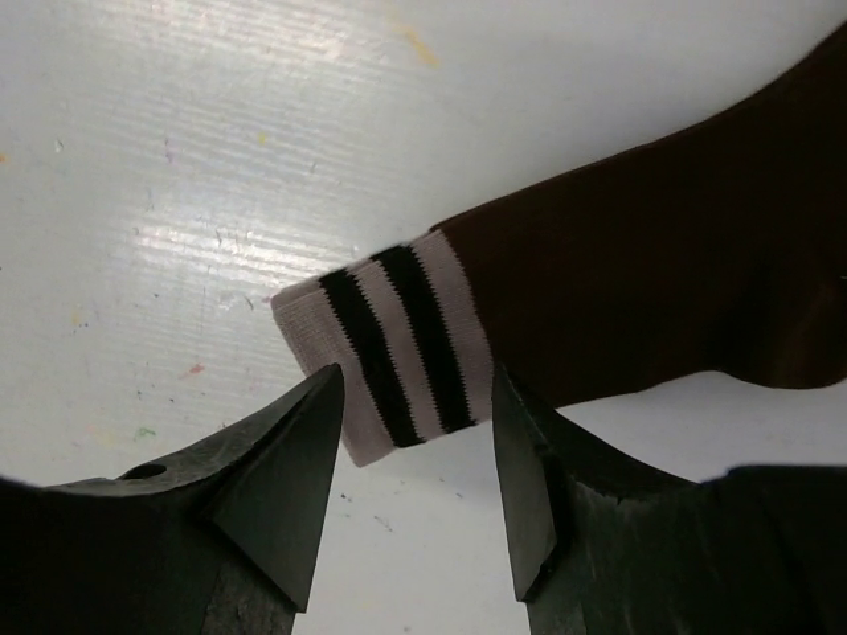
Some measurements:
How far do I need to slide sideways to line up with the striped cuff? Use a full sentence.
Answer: The side-to-side move that centers the gripper on the striped cuff is 0.9 centimeters left.
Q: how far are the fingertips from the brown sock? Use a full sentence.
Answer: From the end effector fingertips to the brown sock it is 9.1 centimeters.
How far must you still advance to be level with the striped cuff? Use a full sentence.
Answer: Projected onto the approach axis, the distance from the fingertips to the striped cuff comes to 2.9 centimeters.
